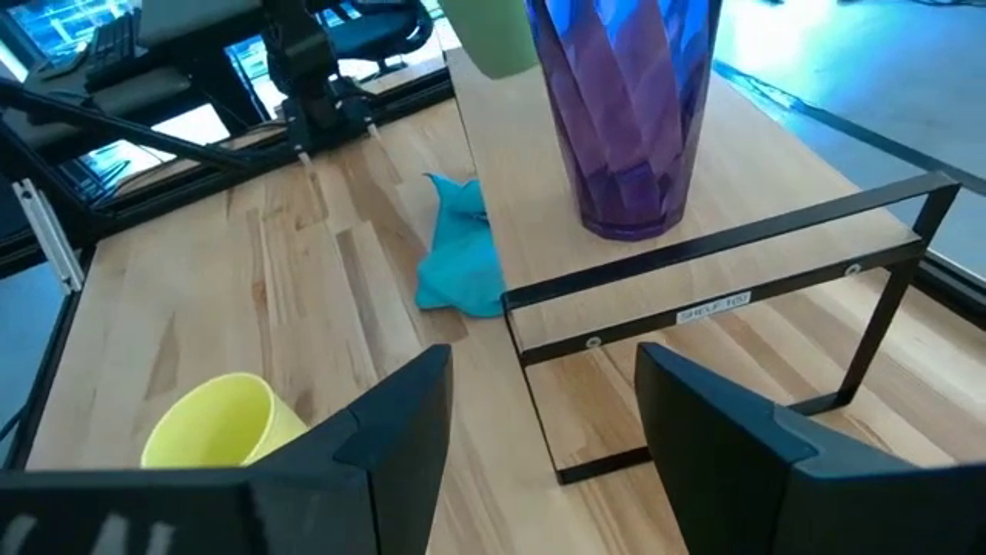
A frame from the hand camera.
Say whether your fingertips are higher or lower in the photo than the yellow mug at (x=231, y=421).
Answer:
Higher.
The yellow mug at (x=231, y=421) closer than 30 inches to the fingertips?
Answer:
Yes.
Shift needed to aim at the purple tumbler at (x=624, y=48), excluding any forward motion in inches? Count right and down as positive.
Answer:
1.5, -2.8
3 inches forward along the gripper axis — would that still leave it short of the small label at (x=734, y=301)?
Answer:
Yes.
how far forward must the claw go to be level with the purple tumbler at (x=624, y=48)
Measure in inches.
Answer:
4.7
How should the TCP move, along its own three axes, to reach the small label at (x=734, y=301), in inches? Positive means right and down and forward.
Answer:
4.0, 1.5, 4.9
